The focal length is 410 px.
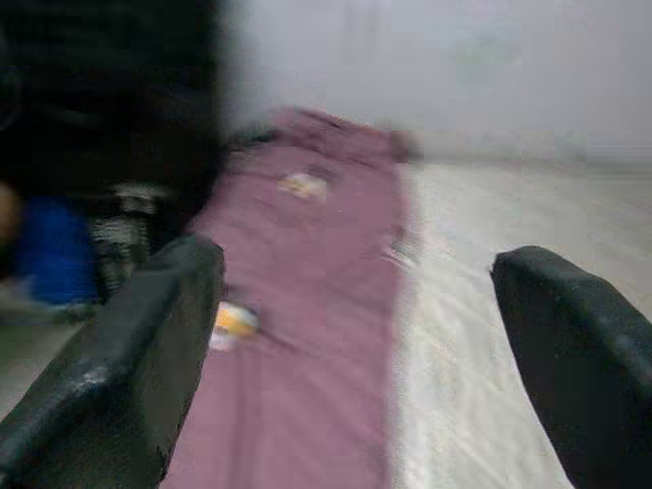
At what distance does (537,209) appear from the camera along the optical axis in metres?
0.918

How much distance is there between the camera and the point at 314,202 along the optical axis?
887 millimetres

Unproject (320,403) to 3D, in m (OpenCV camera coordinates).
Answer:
(-0.005, 0.183, 0.465)

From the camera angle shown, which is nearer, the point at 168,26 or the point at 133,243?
the point at 168,26

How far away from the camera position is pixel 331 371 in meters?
0.501

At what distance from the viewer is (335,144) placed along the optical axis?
1.116 m

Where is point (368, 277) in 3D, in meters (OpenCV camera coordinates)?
(0.069, 0.060, 0.668)

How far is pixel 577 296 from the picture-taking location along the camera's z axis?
7.2 centimetres

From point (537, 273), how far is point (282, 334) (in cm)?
49.4

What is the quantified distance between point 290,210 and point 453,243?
1.088 ft

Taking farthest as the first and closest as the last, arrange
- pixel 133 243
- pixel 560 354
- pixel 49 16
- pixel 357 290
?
pixel 133 243, pixel 49 16, pixel 357 290, pixel 560 354

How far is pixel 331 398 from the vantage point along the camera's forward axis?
0.469m

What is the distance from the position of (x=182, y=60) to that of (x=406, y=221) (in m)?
0.581

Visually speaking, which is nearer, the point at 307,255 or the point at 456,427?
the point at 456,427

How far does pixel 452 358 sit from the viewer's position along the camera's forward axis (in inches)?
21.74

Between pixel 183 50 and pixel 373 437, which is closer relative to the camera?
pixel 373 437

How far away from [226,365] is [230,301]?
0.130m

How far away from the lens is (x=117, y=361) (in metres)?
0.057

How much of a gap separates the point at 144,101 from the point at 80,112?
133 millimetres

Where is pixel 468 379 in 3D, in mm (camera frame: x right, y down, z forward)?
(180, 175, 522)

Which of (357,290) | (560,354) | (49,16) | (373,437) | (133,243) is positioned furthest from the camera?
(133,243)

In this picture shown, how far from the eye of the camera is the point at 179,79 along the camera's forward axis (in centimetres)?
88.0

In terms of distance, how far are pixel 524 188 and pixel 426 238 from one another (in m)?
0.362
